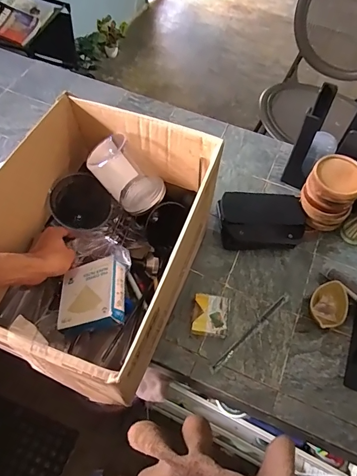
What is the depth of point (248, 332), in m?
0.678
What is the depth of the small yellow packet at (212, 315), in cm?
67.7
